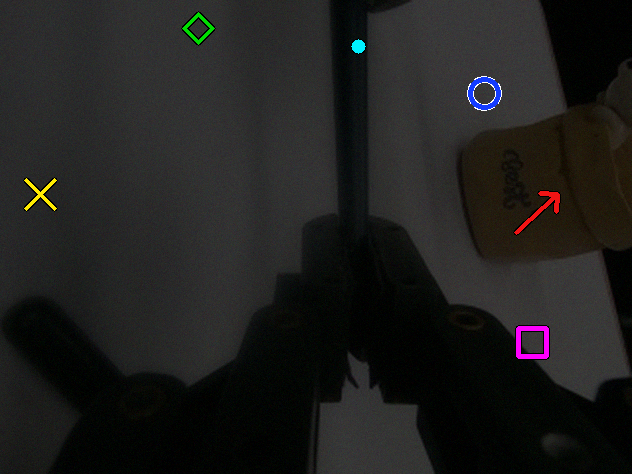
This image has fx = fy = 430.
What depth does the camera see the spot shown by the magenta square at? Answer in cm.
27.0
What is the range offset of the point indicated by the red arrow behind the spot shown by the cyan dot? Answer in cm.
13.4
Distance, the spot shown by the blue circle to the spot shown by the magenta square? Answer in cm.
17.6
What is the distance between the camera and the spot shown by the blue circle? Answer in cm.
31.1
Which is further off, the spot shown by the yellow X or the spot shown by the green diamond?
spot shown by the green diamond
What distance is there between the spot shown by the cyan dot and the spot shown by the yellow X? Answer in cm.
8.5
